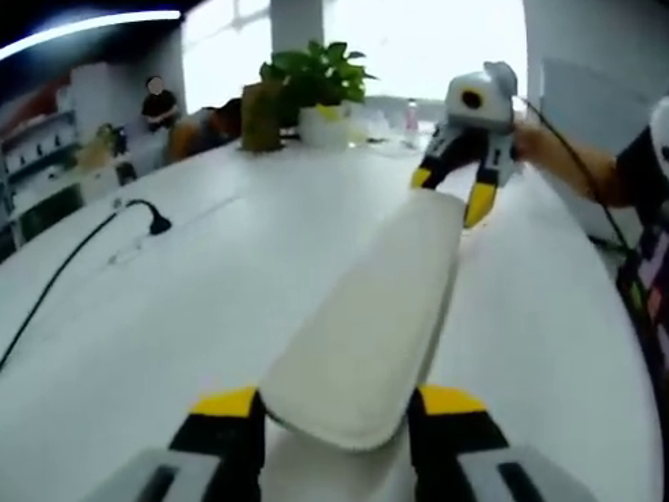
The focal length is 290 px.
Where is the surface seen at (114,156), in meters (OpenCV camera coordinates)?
(-2.090, -0.926, 2.001)

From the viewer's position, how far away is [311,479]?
10.4 cm

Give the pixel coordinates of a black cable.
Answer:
[44,295]

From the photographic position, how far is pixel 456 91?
0.244 meters

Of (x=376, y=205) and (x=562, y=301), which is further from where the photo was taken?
(x=376, y=205)

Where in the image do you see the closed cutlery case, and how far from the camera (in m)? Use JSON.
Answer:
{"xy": [376, 329], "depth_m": 0.119}

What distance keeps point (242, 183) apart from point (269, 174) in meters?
0.069

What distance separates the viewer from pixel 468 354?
0.166 metres

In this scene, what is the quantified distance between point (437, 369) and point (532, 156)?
11.99 inches

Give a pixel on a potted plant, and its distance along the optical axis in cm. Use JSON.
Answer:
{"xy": [315, 78], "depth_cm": 77.6}

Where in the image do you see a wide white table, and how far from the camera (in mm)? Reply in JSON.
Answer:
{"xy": [168, 310], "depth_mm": 219}

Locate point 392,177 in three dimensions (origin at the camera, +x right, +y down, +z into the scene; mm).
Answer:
(110, -141, 521)

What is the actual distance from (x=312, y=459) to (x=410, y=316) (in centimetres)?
8.8

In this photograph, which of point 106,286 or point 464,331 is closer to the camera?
point 464,331

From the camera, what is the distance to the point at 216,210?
1.371 ft

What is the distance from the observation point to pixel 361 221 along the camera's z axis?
350 millimetres

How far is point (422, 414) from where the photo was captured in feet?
0.268

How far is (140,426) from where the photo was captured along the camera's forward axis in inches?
4.75

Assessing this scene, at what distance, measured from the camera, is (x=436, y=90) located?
2.029 meters

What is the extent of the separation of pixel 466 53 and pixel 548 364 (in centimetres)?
251.1

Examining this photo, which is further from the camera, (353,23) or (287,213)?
(353,23)
